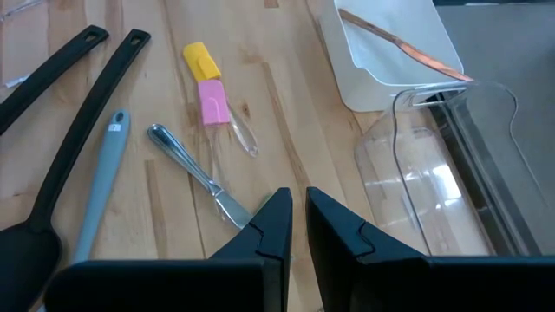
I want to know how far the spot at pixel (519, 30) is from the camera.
Approx. 203.0 centimeters
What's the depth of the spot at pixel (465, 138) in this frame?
Approx. 39.5 centimeters
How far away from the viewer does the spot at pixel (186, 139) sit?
Approx. 33.0 centimeters
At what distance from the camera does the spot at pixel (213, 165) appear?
Approx. 32.6 centimeters
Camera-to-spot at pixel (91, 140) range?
Approx. 30.6 centimeters
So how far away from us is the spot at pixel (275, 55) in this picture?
Approx. 39.6 centimeters
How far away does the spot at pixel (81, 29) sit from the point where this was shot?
Approx. 34.7 centimeters
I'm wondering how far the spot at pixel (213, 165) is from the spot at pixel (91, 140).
Approx. 13.4 centimeters
